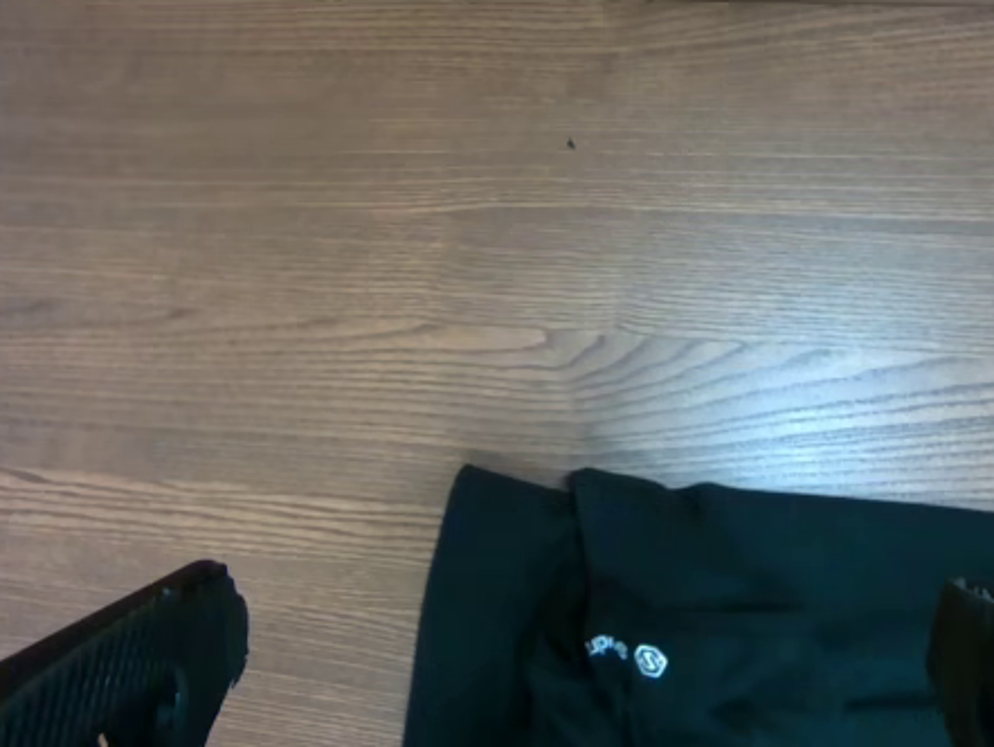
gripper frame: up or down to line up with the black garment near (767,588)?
down
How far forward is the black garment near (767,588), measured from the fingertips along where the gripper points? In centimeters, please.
26 cm
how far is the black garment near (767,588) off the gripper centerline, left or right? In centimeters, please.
11 cm to the right
